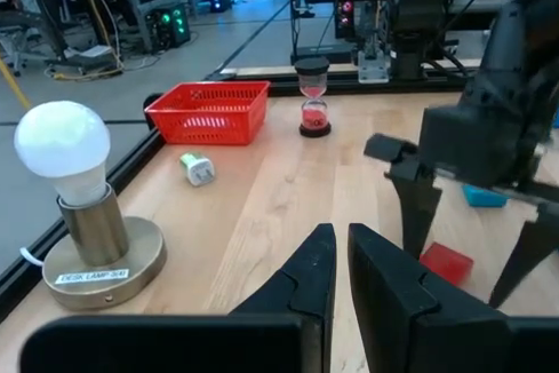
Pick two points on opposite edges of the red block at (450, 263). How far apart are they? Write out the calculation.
Physical size ~ 3.5 cm
Endpoints: (427, 249), (467, 274)
Size in the image = sqrt((467 - 427)**2 + (274 - 249)**2) = 47 px
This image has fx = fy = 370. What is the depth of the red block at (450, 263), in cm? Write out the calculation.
Depth = focal length * physical size / size in the image = 370 * 3.5 / 47 = 27.6 cm
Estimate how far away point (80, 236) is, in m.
0.293
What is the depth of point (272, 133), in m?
0.542
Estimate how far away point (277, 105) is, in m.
0.625
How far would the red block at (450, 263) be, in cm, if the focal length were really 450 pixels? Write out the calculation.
Depth = focal length * physical size / size in the image = 450 * 3.5 / 47 = 33.5 cm
